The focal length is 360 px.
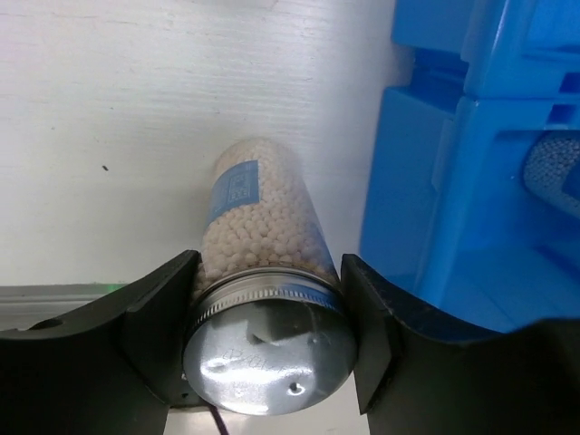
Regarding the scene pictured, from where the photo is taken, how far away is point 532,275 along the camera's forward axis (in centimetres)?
27.0

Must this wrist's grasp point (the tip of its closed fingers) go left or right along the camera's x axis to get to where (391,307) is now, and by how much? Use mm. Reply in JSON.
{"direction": "right", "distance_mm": 32}

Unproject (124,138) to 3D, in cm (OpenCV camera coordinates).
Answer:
(-9.8, -5.1, 21.9)

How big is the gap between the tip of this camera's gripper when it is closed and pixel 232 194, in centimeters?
3.8

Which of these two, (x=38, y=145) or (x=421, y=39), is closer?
(x=421, y=39)

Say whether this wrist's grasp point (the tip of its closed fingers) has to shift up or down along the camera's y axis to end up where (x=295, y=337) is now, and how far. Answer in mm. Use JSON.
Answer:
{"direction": "down", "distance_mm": 19}

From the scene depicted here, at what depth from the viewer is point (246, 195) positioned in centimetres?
16.0

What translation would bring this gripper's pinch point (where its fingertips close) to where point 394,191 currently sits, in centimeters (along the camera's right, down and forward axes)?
(7.2, -3.4, 6.2)

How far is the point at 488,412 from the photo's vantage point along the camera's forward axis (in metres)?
0.047

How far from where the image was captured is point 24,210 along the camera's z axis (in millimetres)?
233

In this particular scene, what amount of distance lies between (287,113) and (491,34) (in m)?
0.128

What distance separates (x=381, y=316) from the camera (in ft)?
0.283

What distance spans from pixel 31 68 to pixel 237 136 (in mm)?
119

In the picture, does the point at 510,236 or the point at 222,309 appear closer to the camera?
the point at 222,309

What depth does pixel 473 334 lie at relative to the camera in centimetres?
6.5

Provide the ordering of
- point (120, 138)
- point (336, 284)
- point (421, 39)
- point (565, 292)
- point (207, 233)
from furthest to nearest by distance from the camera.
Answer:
point (565, 292), point (120, 138), point (421, 39), point (207, 233), point (336, 284)

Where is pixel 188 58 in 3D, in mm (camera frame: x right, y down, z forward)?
(-54, -93, 202)

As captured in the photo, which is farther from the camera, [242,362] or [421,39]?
[421,39]

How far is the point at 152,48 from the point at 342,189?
150 millimetres

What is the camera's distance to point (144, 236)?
255mm

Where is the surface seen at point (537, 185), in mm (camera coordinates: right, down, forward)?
(184, -26, 255)

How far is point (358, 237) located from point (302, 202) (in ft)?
0.419

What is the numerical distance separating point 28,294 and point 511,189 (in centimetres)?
38.2

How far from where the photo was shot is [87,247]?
0.829ft

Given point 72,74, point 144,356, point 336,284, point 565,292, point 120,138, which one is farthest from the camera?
point 565,292

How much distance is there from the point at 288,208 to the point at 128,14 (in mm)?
140

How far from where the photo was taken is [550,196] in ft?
0.808
